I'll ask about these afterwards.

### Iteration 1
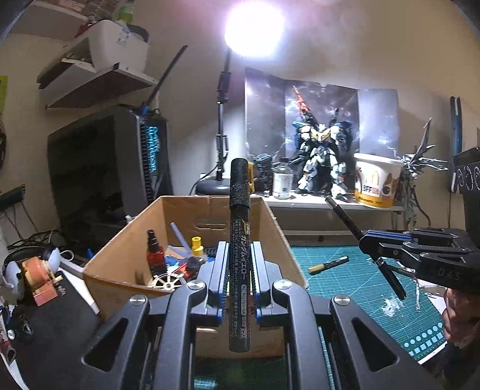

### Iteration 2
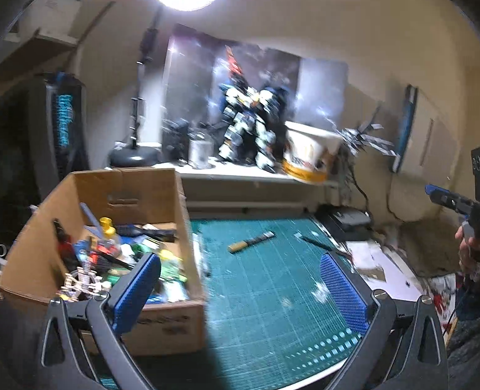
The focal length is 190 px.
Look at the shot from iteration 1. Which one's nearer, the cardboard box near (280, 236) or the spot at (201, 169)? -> the cardboard box near (280, 236)
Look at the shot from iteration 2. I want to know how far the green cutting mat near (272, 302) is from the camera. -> 31.7 cm
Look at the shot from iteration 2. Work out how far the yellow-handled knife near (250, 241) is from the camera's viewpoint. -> 46.2 cm
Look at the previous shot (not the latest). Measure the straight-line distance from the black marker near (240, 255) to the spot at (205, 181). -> 49.0 cm
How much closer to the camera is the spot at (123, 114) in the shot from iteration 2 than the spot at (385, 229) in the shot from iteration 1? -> 11.0 cm
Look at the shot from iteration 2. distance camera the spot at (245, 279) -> 36.3 cm
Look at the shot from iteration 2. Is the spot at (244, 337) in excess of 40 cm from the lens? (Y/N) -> N
